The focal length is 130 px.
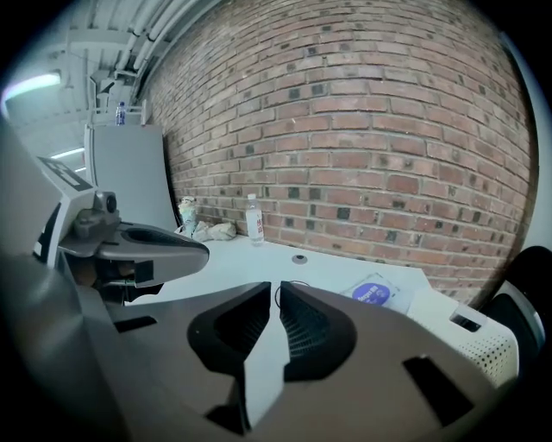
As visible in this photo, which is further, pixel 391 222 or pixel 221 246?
pixel 221 246

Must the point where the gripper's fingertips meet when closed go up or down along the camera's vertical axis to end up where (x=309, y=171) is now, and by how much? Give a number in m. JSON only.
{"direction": "up", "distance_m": 0.214}

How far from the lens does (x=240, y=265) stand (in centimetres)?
44.3

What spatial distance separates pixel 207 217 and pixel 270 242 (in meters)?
0.47

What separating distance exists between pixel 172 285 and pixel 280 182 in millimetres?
520

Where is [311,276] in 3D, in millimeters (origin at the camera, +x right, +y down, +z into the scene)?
(111, 178, 378)

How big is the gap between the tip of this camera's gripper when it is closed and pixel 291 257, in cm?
38.6

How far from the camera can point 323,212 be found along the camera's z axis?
43.8cm

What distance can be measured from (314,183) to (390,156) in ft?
0.82

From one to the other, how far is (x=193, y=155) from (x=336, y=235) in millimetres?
863

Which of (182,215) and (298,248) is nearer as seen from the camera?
(298,248)

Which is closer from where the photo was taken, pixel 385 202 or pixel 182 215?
pixel 385 202

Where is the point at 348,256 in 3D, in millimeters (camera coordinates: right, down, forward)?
(270, 140, 442)

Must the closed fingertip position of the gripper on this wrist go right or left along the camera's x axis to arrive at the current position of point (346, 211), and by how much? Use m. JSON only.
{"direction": "right", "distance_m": 0.240}

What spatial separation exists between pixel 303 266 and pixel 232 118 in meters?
0.66

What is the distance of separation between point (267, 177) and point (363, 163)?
0.33m

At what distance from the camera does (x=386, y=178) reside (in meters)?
0.31

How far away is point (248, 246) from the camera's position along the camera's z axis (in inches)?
22.17

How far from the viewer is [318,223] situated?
0.46m

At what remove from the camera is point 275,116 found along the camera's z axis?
393 millimetres

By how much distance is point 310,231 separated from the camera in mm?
485

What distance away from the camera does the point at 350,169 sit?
35.2cm

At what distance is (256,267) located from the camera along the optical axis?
1.424 feet

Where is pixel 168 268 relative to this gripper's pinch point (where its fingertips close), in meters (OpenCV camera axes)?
(-0.084, -0.011, -0.018)

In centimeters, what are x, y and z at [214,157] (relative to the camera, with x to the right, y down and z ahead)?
(-31.0, -31.2, 58.5)

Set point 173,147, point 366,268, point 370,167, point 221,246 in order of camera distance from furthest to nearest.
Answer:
1. point 173,147
2. point 221,246
3. point 366,268
4. point 370,167

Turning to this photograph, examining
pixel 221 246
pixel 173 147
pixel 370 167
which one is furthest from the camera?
pixel 173 147
